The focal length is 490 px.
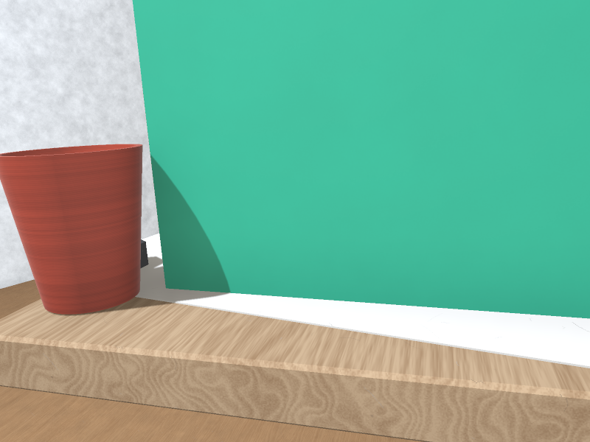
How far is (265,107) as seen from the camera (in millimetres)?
251

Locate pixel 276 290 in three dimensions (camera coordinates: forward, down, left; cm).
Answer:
(27.3, 3.9, 1.1)

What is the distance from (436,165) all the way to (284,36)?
3.82 inches

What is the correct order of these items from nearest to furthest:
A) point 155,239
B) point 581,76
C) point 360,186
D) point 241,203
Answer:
1. point 581,76
2. point 360,186
3. point 241,203
4. point 155,239

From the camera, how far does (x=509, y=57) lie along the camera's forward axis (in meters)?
0.213

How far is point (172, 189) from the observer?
279 millimetres

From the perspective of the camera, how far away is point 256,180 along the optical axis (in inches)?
10.31

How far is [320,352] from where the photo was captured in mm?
210

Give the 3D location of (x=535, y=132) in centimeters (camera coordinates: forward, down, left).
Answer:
(21.6, -3.9, -10.6)

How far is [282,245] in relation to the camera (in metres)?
0.266

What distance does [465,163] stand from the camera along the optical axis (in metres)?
0.228

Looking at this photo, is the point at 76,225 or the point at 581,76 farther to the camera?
the point at 76,225

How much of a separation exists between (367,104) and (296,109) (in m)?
0.036

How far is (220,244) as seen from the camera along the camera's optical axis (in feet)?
0.911

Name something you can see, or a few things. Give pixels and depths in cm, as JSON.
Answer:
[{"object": "cup", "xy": [78, 222], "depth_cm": 24.8}]

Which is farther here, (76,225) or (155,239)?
(155,239)

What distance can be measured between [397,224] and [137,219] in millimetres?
144

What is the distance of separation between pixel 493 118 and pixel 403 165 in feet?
0.148
